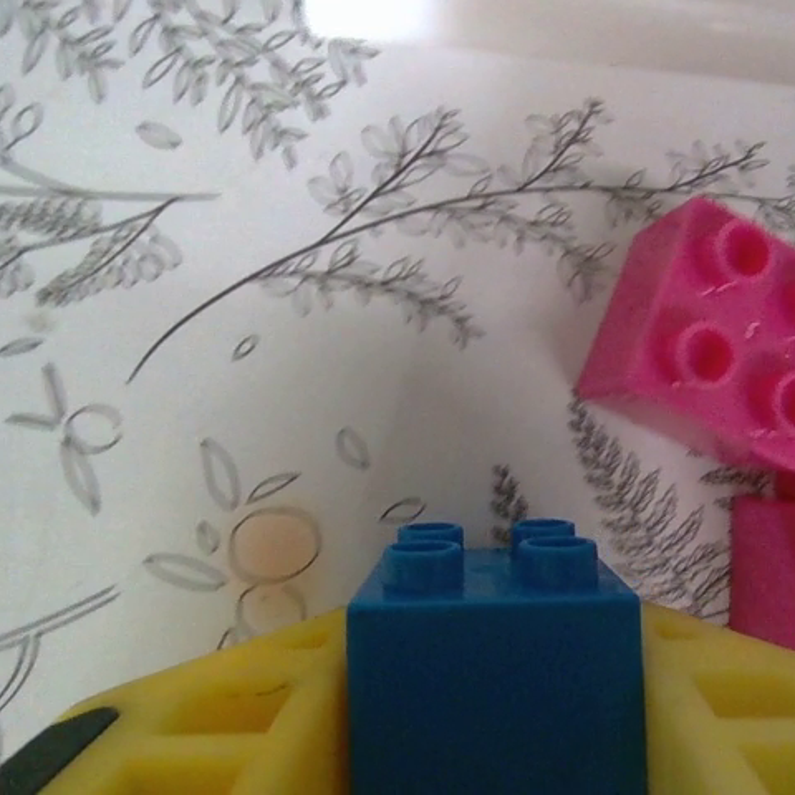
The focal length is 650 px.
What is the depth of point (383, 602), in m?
0.070
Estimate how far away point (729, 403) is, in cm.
9.0
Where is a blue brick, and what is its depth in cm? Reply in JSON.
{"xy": [491, 663], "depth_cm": 6.9}
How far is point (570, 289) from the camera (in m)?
0.109
